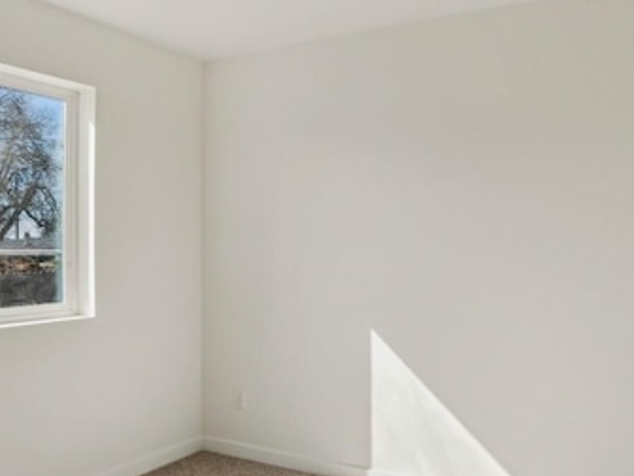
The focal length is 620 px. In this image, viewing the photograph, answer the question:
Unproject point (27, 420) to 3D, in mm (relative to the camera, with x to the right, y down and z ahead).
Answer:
(-1420, 904, 3248)

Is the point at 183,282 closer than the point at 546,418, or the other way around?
the point at 546,418

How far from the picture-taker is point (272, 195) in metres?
3.93

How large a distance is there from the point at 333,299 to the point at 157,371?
120 centimetres

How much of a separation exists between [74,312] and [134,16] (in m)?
1.65

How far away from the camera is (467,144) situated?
3.20 meters

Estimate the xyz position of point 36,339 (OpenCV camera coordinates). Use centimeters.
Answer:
(-140, 51, 330)

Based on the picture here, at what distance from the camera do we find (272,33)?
3.64 meters

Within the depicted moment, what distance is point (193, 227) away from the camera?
13.8 ft

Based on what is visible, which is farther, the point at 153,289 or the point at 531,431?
the point at 153,289

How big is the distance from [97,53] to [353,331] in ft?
6.92

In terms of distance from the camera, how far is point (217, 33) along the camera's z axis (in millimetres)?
3665

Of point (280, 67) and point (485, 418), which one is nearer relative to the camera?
point (485, 418)

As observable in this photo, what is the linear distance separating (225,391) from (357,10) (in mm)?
2492

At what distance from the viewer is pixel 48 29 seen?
11.0 ft

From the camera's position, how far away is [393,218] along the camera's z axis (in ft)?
11.3

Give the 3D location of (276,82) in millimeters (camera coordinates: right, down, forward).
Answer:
(-238, -964, 3914)

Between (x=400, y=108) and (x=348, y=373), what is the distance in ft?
5.05

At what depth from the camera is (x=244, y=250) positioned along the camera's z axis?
4051 millimetres

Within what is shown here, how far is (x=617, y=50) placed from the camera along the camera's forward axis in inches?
110

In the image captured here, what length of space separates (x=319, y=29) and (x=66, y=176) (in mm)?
1629
